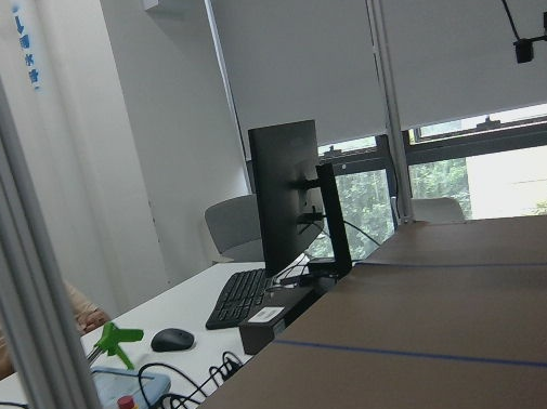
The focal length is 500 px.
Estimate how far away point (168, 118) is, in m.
2.497
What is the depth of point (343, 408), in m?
0.598
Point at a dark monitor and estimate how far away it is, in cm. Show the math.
Position in the image: (292, 197)
Edge pixels: (287, 123), (305, 249)
Span in pixels = sqrt((305 - 287)^2 + (249 - 123)^2) = 127 px
True span: about 31.1 cm
Distance from the camera = focal length * true span / span in pixels = 500 * 31.1 / 127 = 122.4 cm
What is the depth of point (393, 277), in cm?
100.4
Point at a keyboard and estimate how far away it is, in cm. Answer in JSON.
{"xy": [243, 291], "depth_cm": 139.7}
